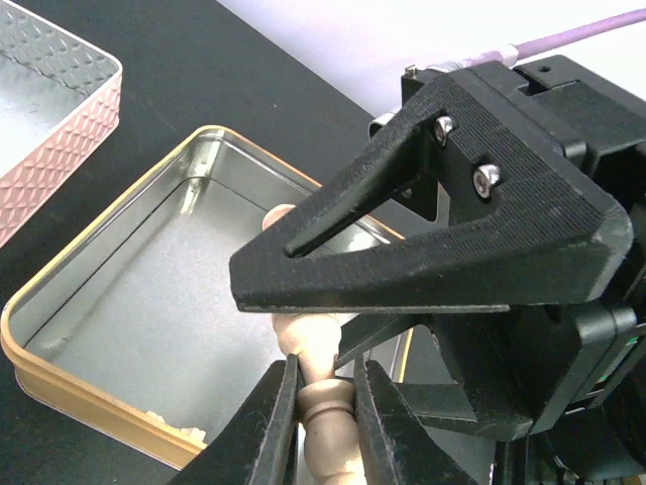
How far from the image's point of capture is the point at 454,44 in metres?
0.454

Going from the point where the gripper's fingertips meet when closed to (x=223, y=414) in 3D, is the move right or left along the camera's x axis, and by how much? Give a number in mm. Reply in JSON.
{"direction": "left", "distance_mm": 57}

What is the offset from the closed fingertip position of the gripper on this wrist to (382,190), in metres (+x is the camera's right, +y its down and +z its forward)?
(0.015, -0.048, 0.011)

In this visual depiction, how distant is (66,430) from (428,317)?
178 mm

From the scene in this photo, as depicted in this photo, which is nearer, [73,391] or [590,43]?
[73,391]

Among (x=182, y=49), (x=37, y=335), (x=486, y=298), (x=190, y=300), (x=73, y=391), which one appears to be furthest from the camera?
(x=182, y=49)

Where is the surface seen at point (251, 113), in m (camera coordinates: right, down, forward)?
(-0.071, -0.128, 0.386)

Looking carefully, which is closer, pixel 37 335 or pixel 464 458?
pixel 37 335

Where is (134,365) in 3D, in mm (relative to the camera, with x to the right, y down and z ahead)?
(-103, 65, 214)

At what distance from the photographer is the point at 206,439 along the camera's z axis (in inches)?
8.26

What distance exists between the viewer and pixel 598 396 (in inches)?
4.78

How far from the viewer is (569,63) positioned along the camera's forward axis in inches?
3.99

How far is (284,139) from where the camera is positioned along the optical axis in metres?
0.386

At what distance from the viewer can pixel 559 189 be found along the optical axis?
70mm

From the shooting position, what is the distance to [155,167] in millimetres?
226

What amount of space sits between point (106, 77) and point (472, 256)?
30.4 centimetres

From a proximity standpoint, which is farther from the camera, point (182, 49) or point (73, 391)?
point (182, 49)

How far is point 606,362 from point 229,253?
0.752ft

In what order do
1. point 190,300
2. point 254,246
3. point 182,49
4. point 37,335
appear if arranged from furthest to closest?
point 182,49
point 190,300
point 37,335
point 254,246

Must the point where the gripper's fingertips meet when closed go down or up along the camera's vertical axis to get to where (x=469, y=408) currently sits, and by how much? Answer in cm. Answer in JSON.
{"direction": "down", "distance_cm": 2.0}

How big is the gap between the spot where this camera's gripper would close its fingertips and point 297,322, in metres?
0.016

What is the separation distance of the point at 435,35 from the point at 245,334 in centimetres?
40.4

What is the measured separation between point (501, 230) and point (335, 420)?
0.152 feet

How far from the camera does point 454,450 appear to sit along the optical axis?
27.7 centimetres

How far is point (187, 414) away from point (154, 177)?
0.136 metres

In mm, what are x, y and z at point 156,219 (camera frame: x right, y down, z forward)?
(-114, -17, 269)

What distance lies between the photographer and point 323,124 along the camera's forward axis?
1.411 feet
